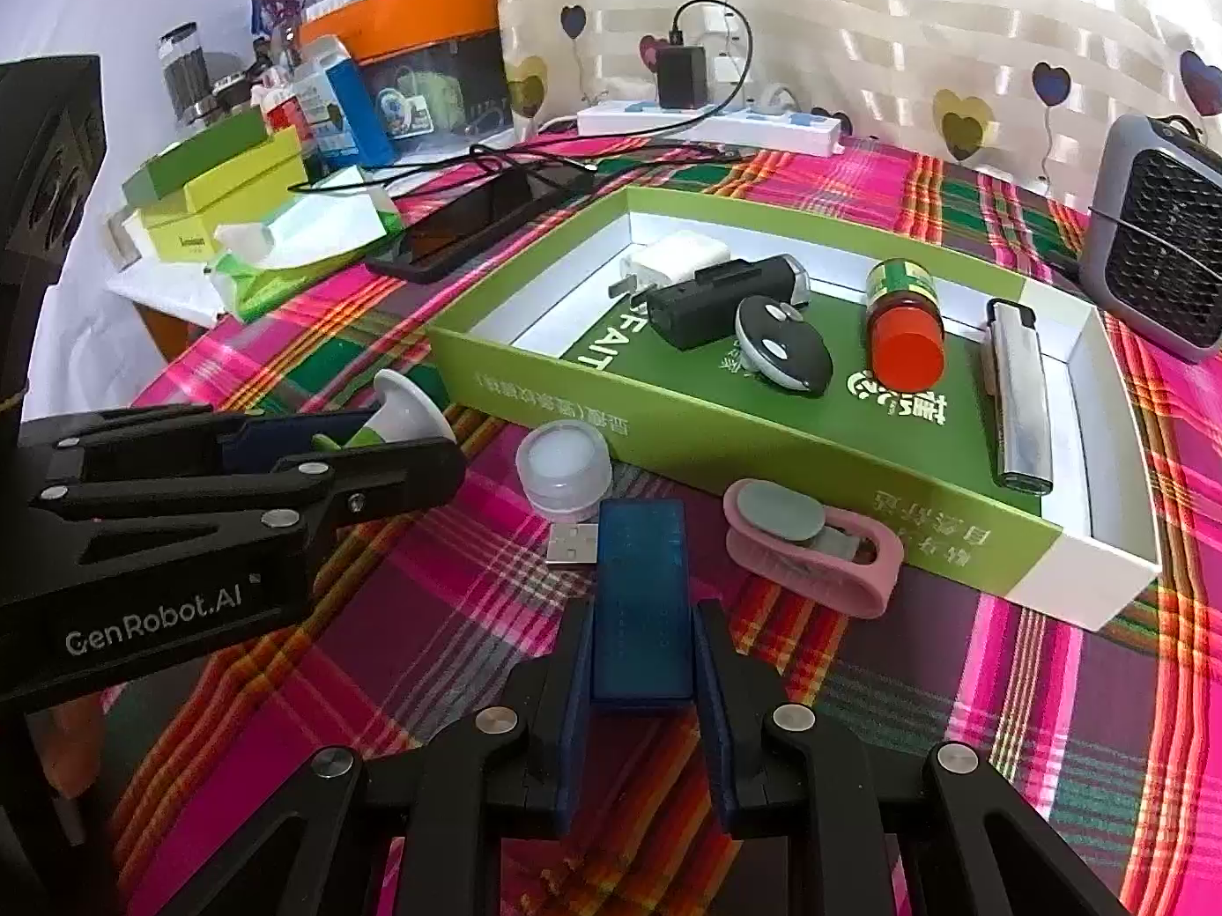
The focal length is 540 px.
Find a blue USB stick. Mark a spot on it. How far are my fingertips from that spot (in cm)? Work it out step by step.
Where the fingertips would meet: pixel (641, 628), depth ≈ 12.9 cm
Blue USB stick: pixel (642, 633), depth ≈ 11.2 cm
Ahead = object depth − fingertip depth = 11.2 − 12.9 = -1.7 cm
Right of the fingertips ≈ 0.0 cm
Down from the fingertips ≈ -0.4 cm
Straight-line distance = √(ahead² + right² + down²) = √((-1.7)² + 0.0² + (-0.4)²) = 1.7 cm
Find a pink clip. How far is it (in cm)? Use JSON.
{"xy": [858, 589], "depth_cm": 12.3}
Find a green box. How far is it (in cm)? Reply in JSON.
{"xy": [241, 132], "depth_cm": 35.2}
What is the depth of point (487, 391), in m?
0.180
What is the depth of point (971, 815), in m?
0.051
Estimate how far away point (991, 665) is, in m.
0.117
